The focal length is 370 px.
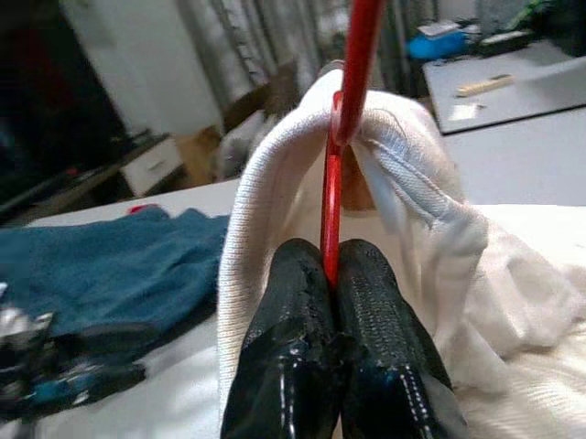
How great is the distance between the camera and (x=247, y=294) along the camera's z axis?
103mm

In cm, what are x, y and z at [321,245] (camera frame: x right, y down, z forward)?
(0.7, 0.7, 8.8)

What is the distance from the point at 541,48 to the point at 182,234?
108.6cm

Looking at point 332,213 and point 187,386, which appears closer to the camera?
point 332,213

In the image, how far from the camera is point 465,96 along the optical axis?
884mm

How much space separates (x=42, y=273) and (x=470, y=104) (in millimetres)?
879

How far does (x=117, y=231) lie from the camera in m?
0.551

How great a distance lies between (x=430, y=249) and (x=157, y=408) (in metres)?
0.359

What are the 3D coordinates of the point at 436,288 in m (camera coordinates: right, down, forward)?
(0.045, 0.023, 0.116)

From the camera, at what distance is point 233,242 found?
103 mm

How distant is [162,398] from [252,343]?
1.232 ft

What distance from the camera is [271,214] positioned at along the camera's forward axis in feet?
0.352

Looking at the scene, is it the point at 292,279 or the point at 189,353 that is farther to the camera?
the point at 189,353

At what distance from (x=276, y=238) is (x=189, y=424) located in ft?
1.020

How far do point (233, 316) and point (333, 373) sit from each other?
47 millimetres

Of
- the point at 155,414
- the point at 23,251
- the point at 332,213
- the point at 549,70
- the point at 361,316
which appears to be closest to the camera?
the point at 361,316

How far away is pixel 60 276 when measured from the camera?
1.579 ft

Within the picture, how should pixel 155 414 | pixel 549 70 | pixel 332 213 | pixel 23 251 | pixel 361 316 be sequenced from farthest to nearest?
pixel 549 70
pixel 23 251
pixel 155 414
pixel 332 213
pixel 361 316

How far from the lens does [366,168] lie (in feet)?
0.359

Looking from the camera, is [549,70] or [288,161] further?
[549,70]

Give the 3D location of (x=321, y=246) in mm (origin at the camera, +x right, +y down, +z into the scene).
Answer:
(7, 7, 88)

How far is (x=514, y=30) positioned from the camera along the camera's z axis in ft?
3.913

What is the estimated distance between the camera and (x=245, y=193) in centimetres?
10.3
